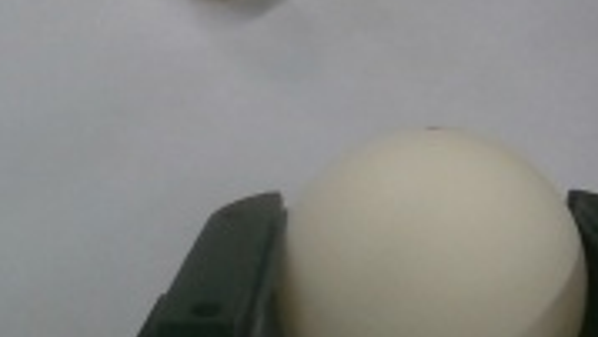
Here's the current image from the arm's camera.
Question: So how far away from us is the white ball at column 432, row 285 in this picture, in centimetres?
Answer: roughly 7.0 centimetres

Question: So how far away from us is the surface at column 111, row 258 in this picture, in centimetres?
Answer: roughly 19.9 centimetres

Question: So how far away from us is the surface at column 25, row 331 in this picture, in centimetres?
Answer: roughly 18.2 centimetres

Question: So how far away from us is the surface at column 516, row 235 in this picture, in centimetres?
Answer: roughly 7.2 centimetres

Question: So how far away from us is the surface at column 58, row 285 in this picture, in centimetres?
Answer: roughly 19.2 centimetres

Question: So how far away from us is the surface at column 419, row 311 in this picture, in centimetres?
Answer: roughly 7.0 centimetres

